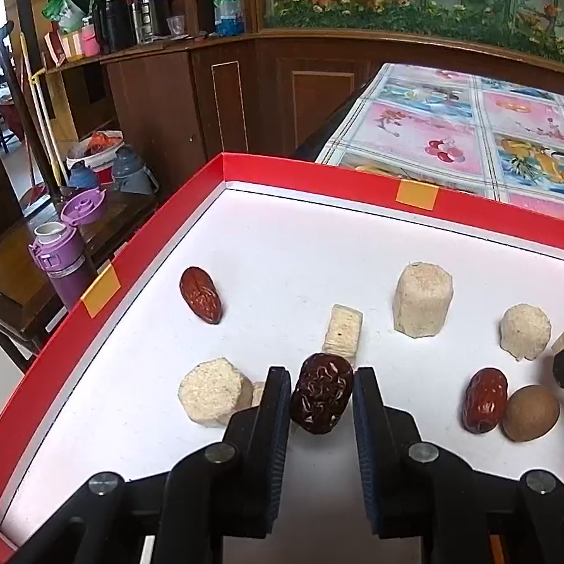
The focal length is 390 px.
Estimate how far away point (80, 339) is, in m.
0.150
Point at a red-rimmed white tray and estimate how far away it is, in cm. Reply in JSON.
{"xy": [292, 239], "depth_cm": 22.7}
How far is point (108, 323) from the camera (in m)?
0.168
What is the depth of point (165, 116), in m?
1.328
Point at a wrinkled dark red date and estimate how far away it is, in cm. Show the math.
Location: (319, 398)
Edges: (309, 431), (334, 355)
Size in pixels = √((334 − 309)² + (431 − 355)²) = 80 px
Physical size ≈ 2.5 cm
Depth = focal length × physical size ÷ size in pixels = 390 × 2.5 ÷ 80 = 12.2 cm
